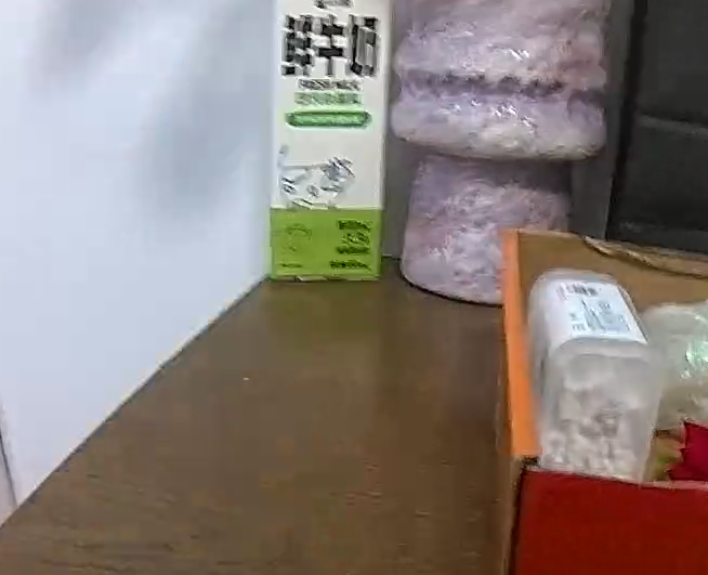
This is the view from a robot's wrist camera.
- So how far away from us is the spot at 29,311 in this picture in mm?
- Around 732 mm.
- Please estimate how far the spot at 29,311 lies from the spot at 500,128. (in mm)
- Around 494 mm.
- If you stretched a string from the spot at 31,326 straight to the spot at 592,140, how long would it be in mm?
- Around 539 mm.
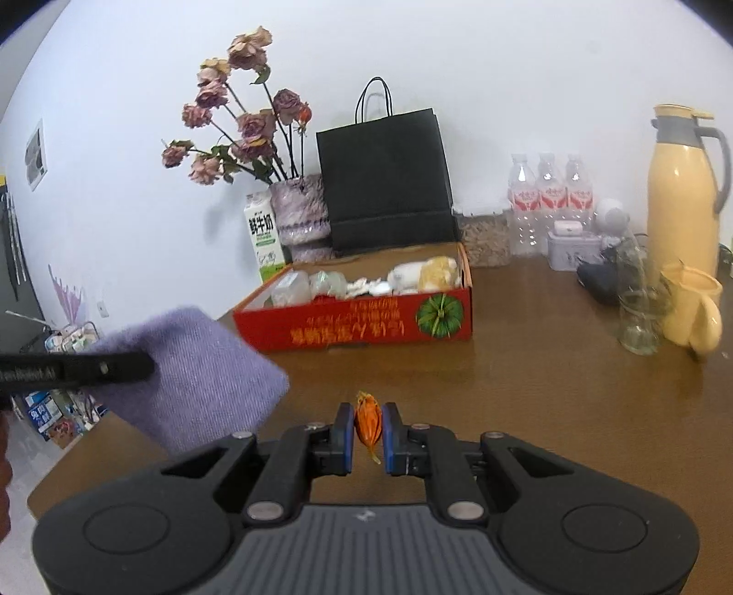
- So how far away from us is the spot at 602,82 in this picture in mm?
- Around 442 mm.
- Please estimate how far the spot at 341,489 lies from the spot at 330,91. (in mm)
- Around 780 mm.
- If you stretched a string from the spot at 324,410 straight to the spot at 247,238, how long would it be in mm?
- Around 717 mm.
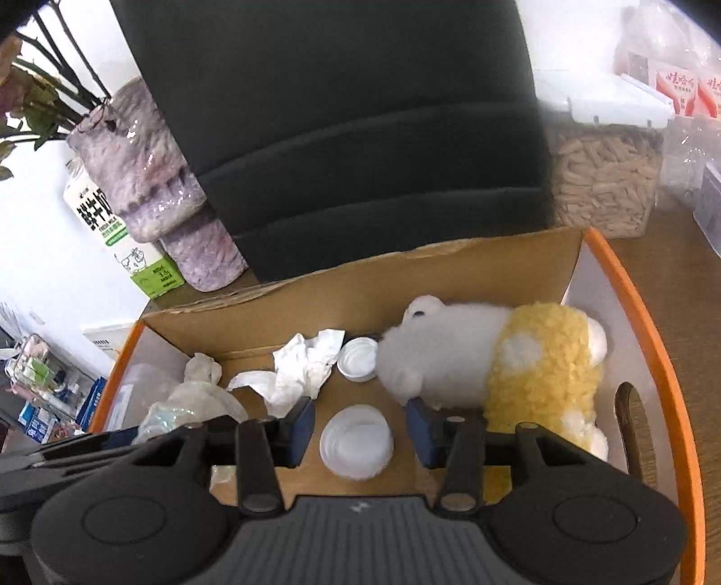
- So how far away from us is the spot at 631,420 in this picture in mm?
- Around 108 mm.
- Please estimate how far the spot at 296,432 lies from the spot at 211,385. (in mm)
- Around 107 mm.
- If you stretched a string from the spot at 241,227 straight to the spot at 233,101, how long would it be in mm?
- Around 114 mm.
